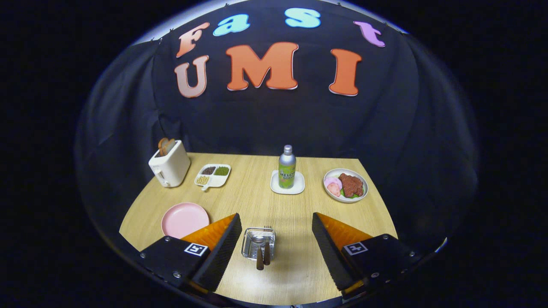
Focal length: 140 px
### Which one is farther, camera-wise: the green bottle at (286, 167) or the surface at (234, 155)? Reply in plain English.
Of the green bottle at (286, 167) and the surface at (234, 155), the one farther from the camera is the surface at (234, 155).

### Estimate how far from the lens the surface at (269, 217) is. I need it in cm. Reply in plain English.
The camera is separated from the surface at (269, 217) by 43.1 cm.

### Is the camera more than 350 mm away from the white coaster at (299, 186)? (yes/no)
yes

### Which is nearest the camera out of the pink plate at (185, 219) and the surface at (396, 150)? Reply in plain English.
Comparing the pink plate at (185, 219) and the surface at (396, 150), the smaller distance from the camera belongs to the pink plate at (185, 219).

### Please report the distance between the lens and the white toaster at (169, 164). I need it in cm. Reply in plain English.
The white toaster at (169, 164) is at a depth of 47.2 cm.

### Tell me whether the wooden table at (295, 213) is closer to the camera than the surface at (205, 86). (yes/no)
yes

